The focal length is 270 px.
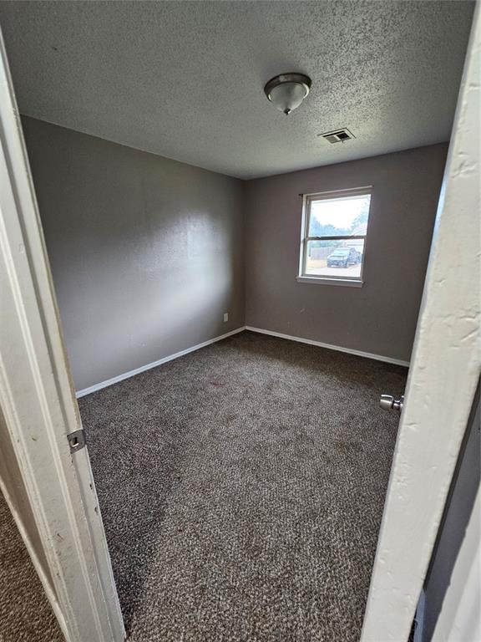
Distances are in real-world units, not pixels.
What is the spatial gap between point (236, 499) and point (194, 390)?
4.14ft

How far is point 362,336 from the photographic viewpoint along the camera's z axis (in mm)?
3389

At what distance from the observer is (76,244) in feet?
7.87

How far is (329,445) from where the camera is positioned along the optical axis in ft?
6.31

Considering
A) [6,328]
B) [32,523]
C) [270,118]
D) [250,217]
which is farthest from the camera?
[250,217]

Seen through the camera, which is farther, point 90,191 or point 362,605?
point 90,191

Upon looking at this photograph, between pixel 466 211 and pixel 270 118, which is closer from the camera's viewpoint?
pixel 466 211

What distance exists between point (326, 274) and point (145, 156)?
253cm

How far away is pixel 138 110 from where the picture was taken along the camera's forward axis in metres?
1.91

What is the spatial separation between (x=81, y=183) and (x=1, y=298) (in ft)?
7.51

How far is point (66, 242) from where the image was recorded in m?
2.34

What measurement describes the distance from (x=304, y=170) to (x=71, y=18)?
9.09 feet

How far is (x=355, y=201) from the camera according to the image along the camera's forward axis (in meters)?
3.21

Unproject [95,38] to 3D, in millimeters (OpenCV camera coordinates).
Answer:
(-683, -1332, 1265)

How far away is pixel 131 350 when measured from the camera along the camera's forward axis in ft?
9.70

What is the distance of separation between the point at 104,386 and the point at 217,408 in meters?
1.24

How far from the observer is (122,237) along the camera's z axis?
270 centimetres

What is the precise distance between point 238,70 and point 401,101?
115 cm

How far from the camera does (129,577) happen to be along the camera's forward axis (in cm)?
117

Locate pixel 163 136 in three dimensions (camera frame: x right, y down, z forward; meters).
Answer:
(-0.68, -1.61, 2.35)

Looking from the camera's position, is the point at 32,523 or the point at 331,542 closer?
the point at 32,523

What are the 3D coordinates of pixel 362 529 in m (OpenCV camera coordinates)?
(0.62, 1.06, 1.36)

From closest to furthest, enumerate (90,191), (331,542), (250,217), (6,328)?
1. (6,328)
2. (331,542)
3. (90,191)
4. (250,217)
